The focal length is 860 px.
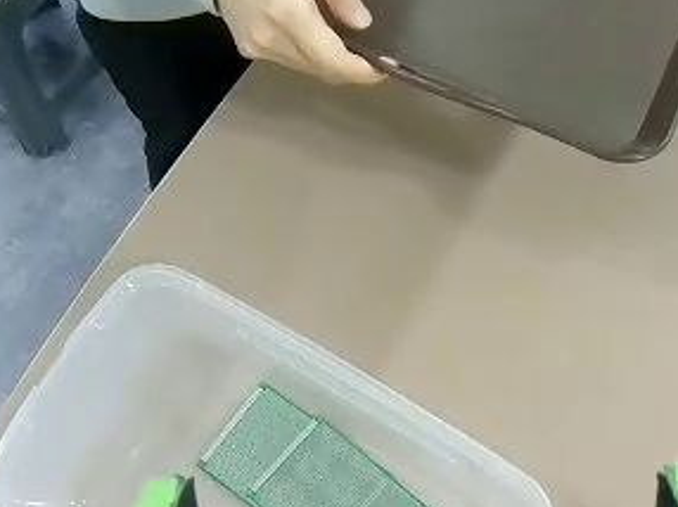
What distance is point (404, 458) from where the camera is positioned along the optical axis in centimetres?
60.3

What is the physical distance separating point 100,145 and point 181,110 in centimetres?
92.0

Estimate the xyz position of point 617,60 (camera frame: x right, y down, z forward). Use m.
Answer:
(0.179, -0.125, 0.523)

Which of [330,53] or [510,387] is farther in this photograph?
[510,387]

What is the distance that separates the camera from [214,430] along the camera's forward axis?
0.615m

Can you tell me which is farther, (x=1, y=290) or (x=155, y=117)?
(x=1, y=290)

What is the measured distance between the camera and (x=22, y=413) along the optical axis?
528 millimetres

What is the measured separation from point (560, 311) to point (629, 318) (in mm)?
56

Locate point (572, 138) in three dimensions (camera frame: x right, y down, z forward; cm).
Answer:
(13.7, -6.8, 48.8)

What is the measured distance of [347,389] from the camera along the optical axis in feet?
1.764

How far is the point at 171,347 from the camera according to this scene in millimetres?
640

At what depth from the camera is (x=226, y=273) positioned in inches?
26.18

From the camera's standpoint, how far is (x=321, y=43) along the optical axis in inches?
18.62

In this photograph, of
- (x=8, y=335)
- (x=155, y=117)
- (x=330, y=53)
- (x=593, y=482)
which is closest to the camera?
(x=330, y=53)

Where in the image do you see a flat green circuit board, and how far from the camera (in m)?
(321, 486), 0.595 m

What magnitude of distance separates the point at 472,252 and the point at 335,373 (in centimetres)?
18.9

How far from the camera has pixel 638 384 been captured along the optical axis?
2.038ft
